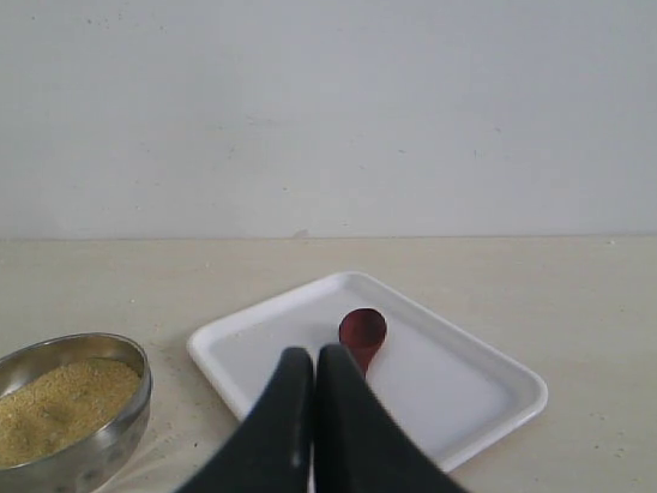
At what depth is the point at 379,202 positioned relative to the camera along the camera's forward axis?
2.268 feet

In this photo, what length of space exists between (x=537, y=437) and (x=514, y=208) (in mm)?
316

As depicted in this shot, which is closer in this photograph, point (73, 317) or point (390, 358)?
point (390, 358)

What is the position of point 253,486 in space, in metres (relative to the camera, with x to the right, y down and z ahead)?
(-0.009, 0.028, 0.071)

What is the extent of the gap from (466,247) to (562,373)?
0.751 ft

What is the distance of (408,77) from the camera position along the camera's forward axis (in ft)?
2.021

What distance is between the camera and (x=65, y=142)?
2.435 feet

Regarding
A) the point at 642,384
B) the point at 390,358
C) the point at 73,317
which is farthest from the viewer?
the point at 73,317

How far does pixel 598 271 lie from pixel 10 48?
0.698 meters

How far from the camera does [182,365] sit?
0.517m

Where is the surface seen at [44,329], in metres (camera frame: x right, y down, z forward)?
(-0.287, 0.084, 0.601)

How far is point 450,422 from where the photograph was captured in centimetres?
42.0

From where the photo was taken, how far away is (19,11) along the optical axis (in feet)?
2.191

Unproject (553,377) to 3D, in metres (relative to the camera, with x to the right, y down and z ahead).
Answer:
(0.169, 0.098, 0.454)

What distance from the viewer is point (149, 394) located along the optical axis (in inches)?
15.76

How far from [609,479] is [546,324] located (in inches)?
6.60

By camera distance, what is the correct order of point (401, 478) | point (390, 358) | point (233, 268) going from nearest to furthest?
point (401, 478), point (390, 358), point (233, 268)

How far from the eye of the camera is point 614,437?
39.5 centimetres

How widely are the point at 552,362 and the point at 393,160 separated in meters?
0.288

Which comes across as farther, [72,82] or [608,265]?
[72,82]

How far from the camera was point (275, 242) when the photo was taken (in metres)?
0.733

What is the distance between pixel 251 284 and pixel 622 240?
400 mm

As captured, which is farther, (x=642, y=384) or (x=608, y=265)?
(x=608, y=265)
